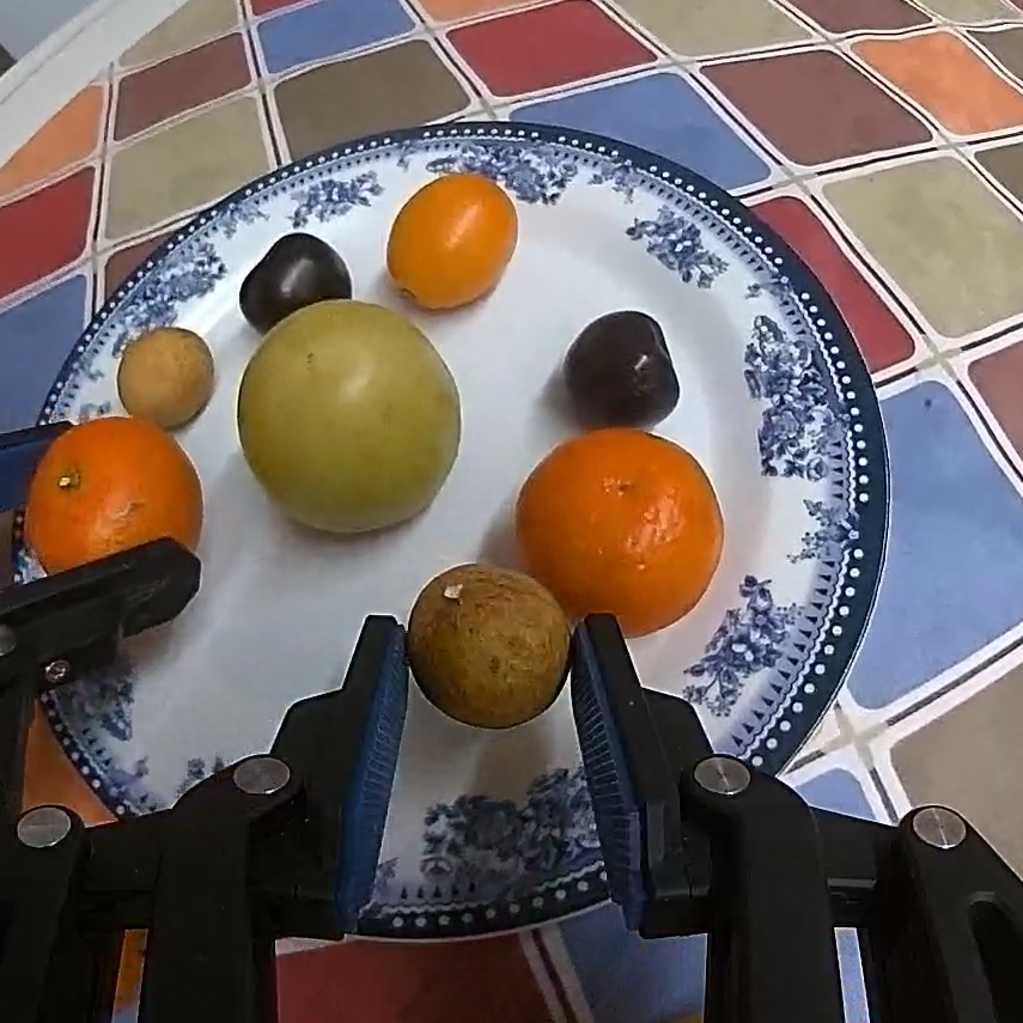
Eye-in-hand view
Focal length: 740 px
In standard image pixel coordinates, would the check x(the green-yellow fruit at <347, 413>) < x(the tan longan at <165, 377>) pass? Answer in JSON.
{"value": "no"}

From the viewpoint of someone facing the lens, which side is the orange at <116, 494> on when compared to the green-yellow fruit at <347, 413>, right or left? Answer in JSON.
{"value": "right"}

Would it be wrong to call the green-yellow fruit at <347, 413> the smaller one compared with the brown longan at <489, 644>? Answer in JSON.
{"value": "yes"}

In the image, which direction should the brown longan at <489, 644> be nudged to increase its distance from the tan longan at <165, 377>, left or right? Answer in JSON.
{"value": "right"}

